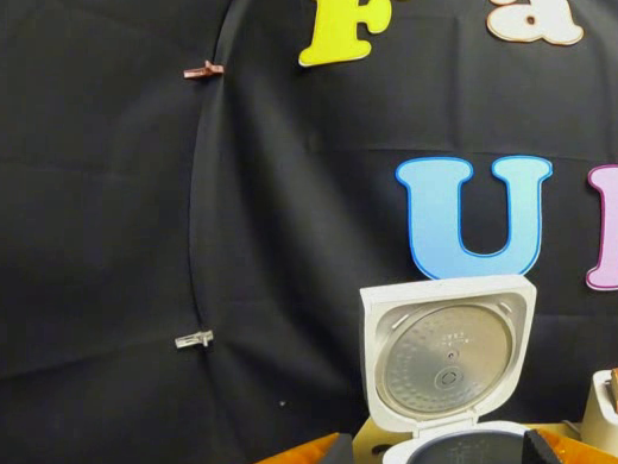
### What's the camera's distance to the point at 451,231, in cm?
73.6 cm

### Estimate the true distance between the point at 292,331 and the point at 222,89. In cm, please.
70.6 cm

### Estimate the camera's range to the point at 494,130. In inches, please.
27.5 in

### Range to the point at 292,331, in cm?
86.8 cm

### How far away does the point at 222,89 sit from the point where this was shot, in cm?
92.5 cm

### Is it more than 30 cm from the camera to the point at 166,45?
Yes

